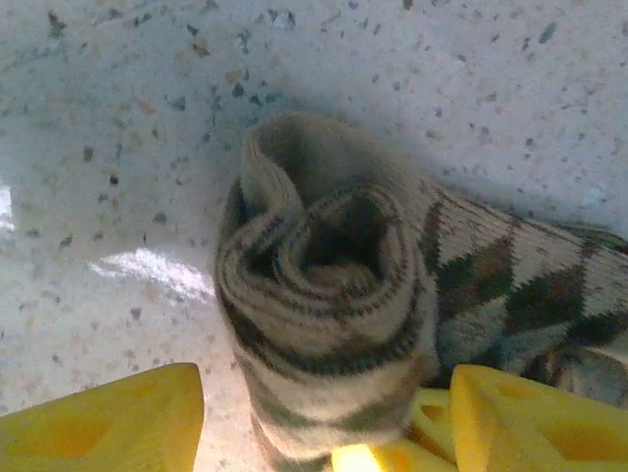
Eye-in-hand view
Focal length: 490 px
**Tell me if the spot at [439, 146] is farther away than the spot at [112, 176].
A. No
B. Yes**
B

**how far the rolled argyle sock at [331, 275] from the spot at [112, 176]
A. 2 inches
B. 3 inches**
A

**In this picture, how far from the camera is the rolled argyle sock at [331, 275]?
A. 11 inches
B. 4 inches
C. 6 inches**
B

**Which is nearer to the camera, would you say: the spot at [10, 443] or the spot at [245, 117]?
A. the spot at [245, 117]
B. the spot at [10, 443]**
B

